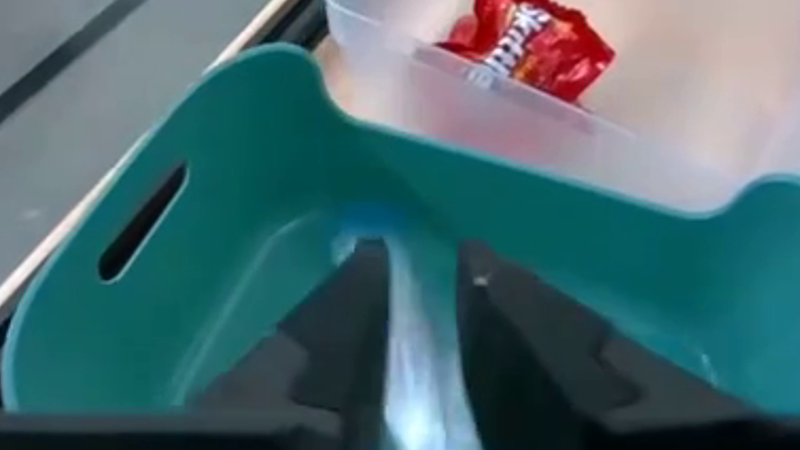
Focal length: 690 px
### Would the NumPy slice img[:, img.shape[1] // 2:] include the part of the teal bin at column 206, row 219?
no

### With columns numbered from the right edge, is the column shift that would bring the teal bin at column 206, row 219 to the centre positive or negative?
negative

